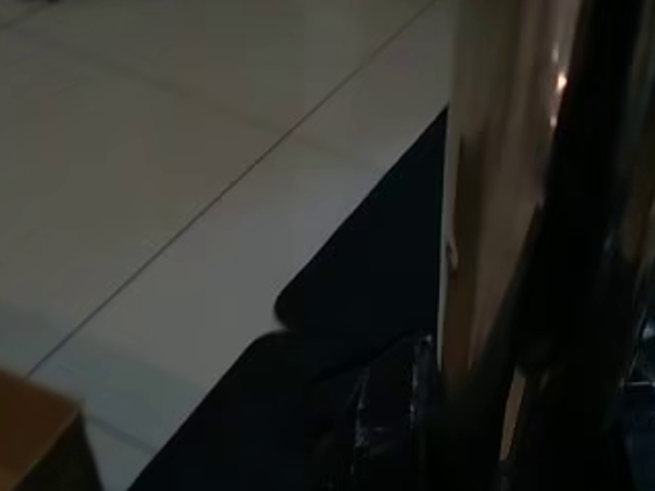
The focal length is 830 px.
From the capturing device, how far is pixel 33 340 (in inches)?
37.06

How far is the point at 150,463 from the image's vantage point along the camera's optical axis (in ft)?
2.751

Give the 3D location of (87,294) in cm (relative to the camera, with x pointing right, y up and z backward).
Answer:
(-26.8, -5.8, -99.1)

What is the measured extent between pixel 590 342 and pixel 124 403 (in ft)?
2.855

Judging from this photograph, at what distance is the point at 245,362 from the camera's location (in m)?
0.931

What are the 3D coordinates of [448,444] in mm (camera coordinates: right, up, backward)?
(11, -18, -75)

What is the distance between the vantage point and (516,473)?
7.3 cm

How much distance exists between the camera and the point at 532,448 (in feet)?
0.234

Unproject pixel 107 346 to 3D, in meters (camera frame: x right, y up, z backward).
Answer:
(-0.234, -0.110, -0.941)

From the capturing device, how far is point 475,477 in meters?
0.075

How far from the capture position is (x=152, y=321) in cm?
97.0

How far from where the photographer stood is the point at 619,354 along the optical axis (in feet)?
0.221

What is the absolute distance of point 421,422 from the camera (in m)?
0.078
